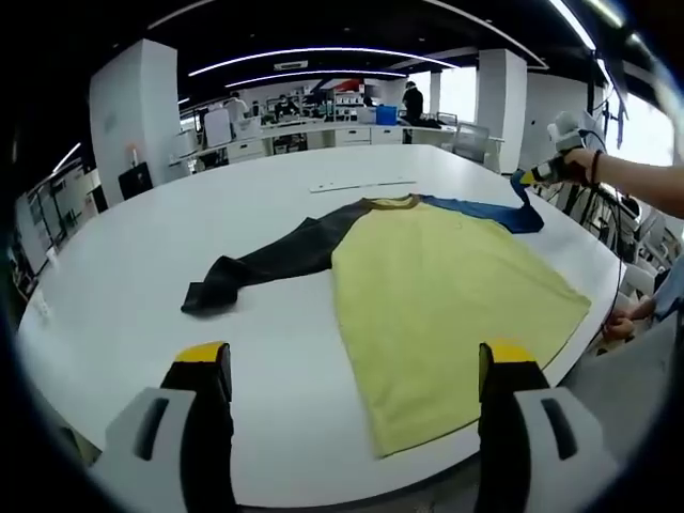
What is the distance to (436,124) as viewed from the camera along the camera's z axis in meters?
2.520

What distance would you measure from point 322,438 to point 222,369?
12.7 centimetres

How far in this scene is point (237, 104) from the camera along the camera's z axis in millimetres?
3217

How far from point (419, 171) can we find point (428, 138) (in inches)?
119.87

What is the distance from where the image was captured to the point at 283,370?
0.192 metres

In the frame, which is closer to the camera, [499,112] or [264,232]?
[264,232]

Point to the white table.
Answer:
(128, 267)

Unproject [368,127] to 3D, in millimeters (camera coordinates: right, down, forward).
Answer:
(180, -1383, 2268)

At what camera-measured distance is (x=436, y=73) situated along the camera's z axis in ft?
15.371

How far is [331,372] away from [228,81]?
7303 mm

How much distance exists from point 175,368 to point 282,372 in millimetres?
146

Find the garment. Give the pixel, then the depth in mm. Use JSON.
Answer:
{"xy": [438, 289], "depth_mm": 271}

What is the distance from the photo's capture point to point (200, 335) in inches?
8.52

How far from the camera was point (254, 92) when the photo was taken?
16.405 feet

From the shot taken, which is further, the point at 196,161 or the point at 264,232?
the point at 196,161

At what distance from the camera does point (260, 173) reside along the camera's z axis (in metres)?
0.735

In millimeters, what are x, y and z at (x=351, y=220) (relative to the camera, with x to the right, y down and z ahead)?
(-2, -55, 408)

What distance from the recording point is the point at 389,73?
542.6 cm

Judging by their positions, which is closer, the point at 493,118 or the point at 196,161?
the point at 196,161
